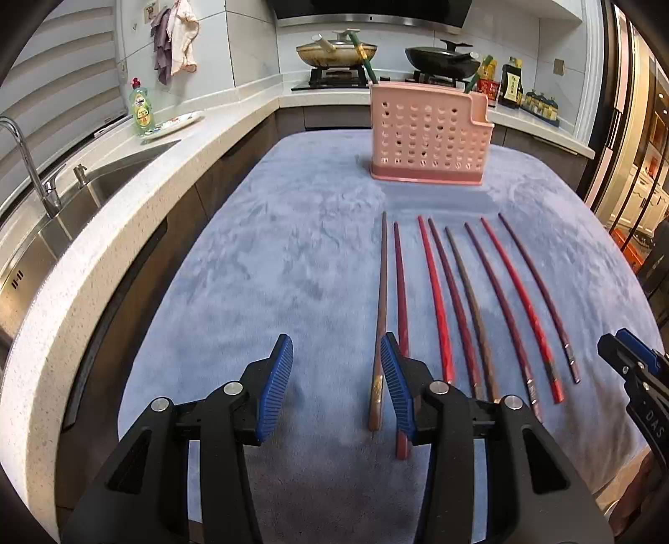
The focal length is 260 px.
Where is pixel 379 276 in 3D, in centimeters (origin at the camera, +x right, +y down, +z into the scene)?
(4.2, 0.4, 23.8)

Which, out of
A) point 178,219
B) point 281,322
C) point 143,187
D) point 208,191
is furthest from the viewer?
point 208,191

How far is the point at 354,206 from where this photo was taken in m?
0.319

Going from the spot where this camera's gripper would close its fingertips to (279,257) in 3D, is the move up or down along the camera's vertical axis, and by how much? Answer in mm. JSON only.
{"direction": "up", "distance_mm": 50}

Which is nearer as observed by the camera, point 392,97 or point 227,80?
point 392,97

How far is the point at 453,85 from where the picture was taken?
0.784 meters

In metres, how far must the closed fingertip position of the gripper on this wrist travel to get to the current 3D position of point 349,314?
0.082

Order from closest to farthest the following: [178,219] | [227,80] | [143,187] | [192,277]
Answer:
[192,277] < [143,187] < [178,219] < [227,80]

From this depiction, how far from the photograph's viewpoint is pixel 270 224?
302 millimetres

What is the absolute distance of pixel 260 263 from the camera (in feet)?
0.849

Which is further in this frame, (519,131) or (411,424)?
(519,131)

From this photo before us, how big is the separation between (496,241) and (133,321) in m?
0.451

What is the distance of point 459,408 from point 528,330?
18.3cm

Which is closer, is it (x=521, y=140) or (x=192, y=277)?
(x=192, y=277)

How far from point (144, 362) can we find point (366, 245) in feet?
0.836

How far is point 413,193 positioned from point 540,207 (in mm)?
228

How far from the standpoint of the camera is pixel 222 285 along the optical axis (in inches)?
9.46

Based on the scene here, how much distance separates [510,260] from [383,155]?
0.222 meters

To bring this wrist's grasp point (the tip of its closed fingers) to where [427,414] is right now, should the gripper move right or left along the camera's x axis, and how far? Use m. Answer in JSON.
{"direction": "right", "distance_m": 0.029}

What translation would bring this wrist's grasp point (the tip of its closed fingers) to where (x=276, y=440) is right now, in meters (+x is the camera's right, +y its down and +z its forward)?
(-0.040, 0.080, 0.014)

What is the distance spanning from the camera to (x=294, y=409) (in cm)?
16.0

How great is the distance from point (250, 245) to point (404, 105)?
10.36 inches

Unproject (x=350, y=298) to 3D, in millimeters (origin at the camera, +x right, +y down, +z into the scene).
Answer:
(13, 24, 223)

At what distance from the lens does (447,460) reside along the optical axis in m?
0.046

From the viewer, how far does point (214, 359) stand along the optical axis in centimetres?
18.7

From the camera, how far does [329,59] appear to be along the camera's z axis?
0.700 metres

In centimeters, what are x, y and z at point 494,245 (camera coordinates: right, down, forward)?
(18.5, -3.0, 25.8)
